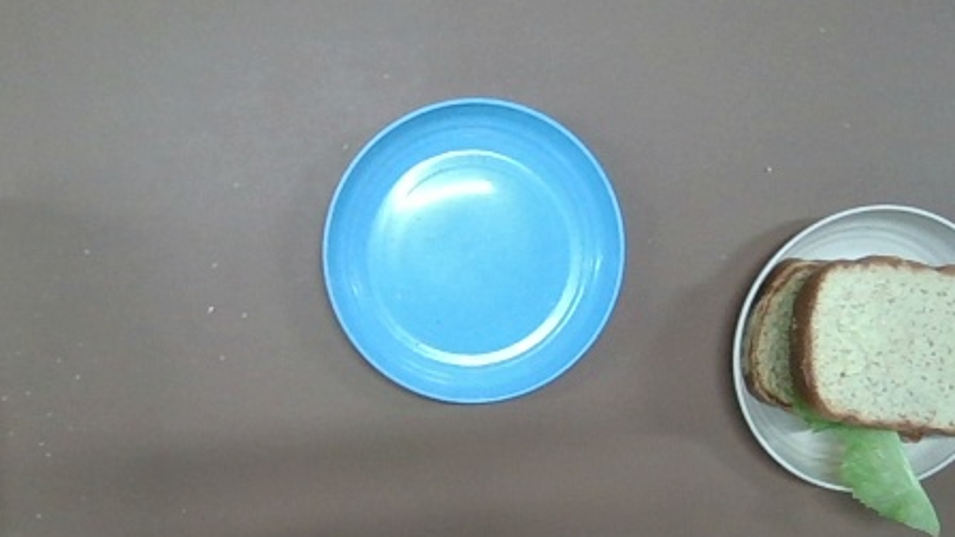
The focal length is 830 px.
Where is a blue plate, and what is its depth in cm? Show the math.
Location: (472, 239)
Edge pixels: (474, 99), (474, 401)
Span in pixels = 401 - 99 = 302 px
Physical span ≈ 19.8 cm
Distance = focal length * physical span / span in pixels = 830 * 19.8 / 302 = 54.4 cm
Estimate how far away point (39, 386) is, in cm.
56.3
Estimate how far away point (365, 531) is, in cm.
58.6
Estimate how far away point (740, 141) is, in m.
0.562
